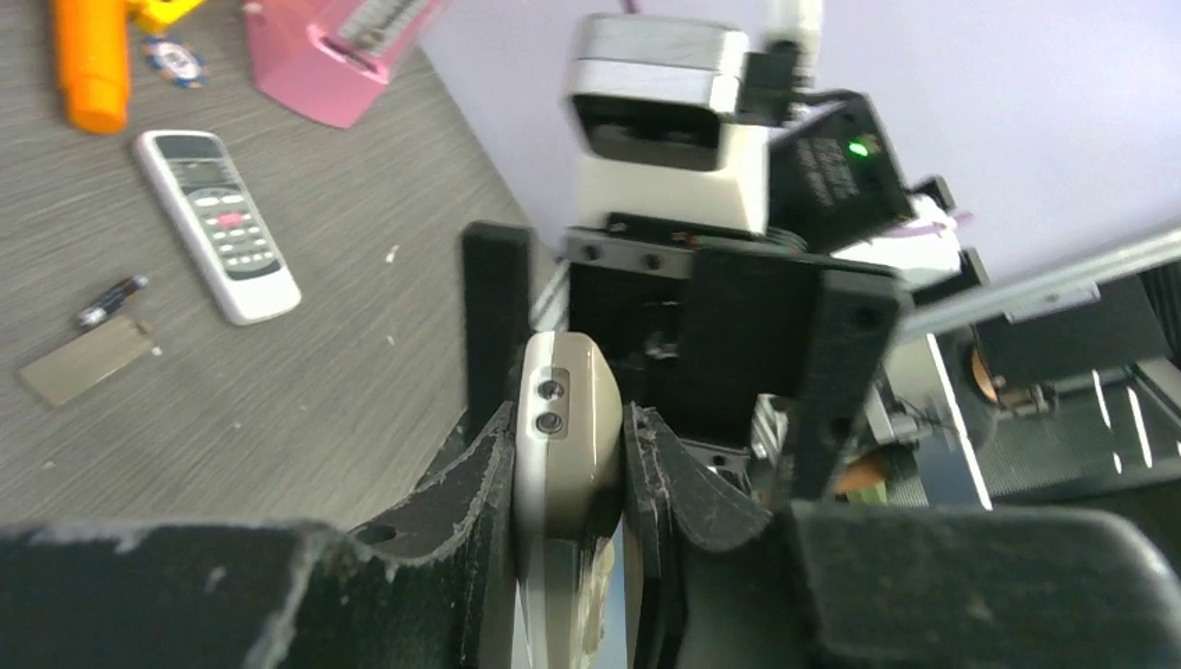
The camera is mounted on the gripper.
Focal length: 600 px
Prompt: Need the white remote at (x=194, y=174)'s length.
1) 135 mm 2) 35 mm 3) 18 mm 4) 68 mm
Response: 1

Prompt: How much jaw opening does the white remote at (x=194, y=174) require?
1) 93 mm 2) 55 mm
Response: 2

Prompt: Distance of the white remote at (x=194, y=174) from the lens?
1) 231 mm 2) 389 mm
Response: 2

